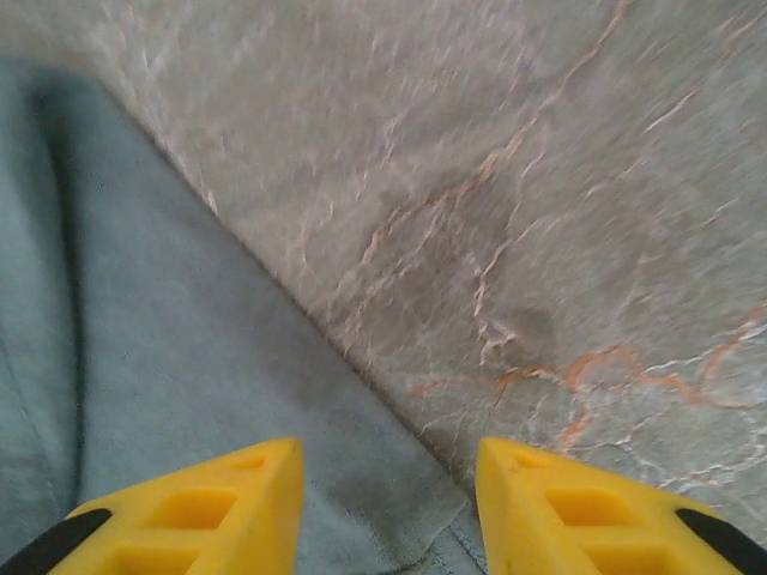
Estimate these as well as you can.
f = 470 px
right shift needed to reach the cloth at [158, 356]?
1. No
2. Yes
1.
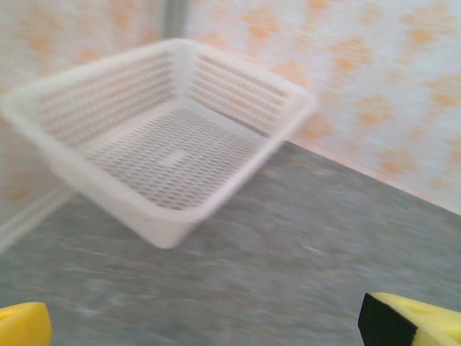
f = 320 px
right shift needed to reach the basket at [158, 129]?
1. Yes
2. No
2.
